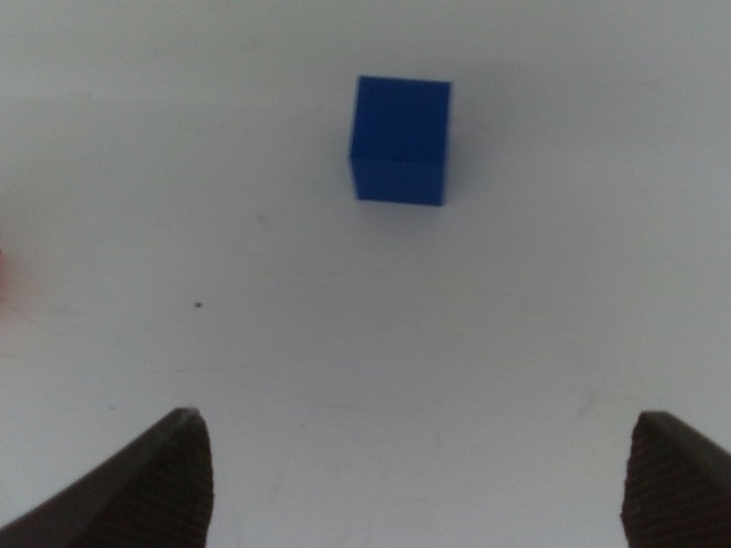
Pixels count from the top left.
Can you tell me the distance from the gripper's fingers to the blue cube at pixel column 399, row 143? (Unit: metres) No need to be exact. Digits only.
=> 0.27
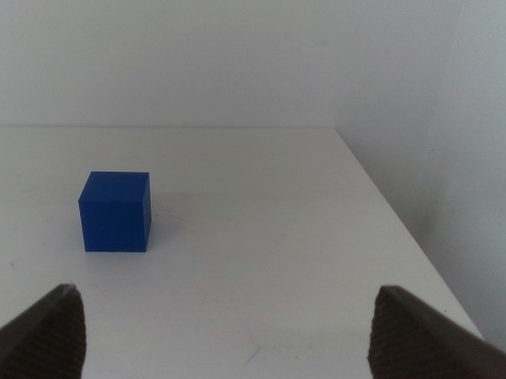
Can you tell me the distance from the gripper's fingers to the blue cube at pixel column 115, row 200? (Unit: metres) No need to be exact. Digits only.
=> 0.28
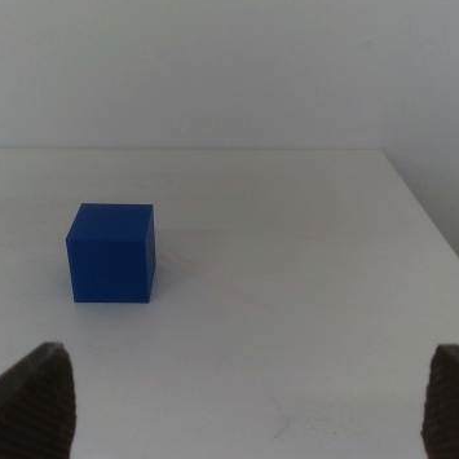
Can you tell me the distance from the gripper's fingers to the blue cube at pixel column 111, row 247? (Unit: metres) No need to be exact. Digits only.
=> 0.28
